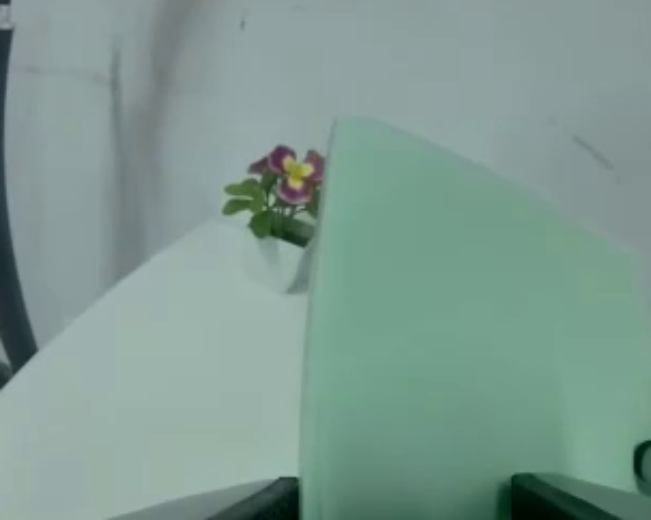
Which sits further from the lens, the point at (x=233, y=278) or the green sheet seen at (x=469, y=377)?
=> It would be the point at (x=233, y=278).
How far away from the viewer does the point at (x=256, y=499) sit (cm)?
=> 8.2 centimeters, roughly.
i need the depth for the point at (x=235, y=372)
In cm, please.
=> It's about 27.0 centimeters away.
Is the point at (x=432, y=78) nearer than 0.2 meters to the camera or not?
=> no
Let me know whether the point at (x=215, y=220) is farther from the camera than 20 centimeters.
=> yes
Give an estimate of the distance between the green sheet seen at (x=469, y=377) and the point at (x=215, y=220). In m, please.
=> About 0.435 meters apart.
